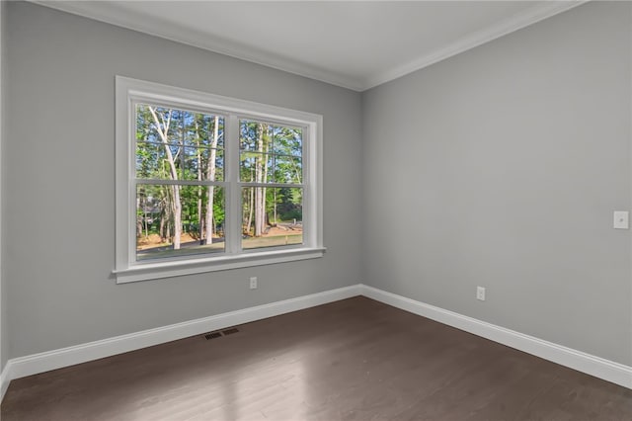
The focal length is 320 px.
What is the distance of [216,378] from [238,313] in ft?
3.19

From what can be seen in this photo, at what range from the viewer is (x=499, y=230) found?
2.83 m

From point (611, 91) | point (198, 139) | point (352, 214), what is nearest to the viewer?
point (611, 91)

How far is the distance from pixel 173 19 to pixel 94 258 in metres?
2.04

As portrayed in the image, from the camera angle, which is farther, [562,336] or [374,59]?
[374,59]

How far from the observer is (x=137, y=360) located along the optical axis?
2.51 meters

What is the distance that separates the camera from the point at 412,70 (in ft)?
11.6

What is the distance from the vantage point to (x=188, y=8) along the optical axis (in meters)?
2.50

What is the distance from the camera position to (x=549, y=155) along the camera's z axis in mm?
2504

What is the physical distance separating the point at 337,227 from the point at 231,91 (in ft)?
6.44

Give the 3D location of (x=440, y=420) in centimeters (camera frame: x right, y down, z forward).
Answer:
(71, 119, 181)

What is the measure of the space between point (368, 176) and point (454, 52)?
1.63 m

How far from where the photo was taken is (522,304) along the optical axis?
2678mm

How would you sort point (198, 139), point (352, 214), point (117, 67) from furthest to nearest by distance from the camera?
point (352, 214), point (198, 139), point (117, 67)

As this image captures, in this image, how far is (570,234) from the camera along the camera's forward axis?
2412mm

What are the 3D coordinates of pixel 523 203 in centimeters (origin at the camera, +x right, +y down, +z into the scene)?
(172, -6, 266)

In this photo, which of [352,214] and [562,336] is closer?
[562,336]

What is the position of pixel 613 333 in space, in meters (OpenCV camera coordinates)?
(2.06, 0.85, 2.22)

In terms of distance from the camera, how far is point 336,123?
13.0 feet

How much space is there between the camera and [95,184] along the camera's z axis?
2527mm

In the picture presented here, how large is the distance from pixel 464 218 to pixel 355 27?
6.64ft

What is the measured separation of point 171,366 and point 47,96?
2194 mm

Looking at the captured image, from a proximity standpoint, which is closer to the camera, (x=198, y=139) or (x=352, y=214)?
(x=198, y=139)
